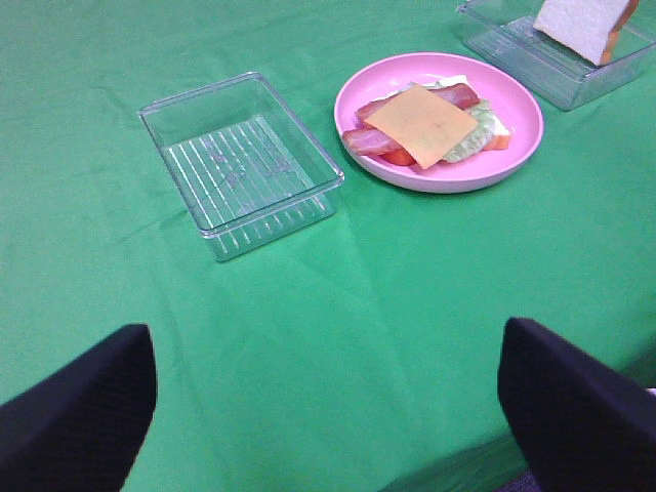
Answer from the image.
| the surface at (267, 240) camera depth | 45.1 centimetres |
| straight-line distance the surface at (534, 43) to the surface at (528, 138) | 21.9 centimetres |
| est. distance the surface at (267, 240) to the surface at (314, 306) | 8.0 centimetres |
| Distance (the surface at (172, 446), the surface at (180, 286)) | 12.8 centimetres |
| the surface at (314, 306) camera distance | 40.9 centimetres |
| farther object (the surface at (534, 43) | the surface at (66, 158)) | The surface at (534, 43) |
